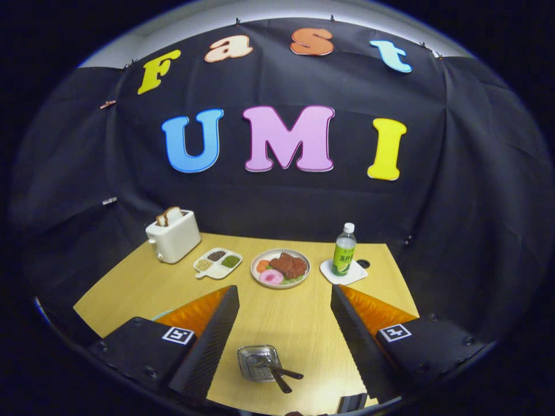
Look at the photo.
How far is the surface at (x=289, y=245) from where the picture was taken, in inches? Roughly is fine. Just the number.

31

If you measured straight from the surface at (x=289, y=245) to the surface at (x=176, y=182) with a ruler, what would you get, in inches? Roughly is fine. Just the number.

25

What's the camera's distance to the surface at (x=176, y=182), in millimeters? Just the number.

821

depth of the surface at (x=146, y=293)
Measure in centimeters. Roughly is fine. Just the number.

48

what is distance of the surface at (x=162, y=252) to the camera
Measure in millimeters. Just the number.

629

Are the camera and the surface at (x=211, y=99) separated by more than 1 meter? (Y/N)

N

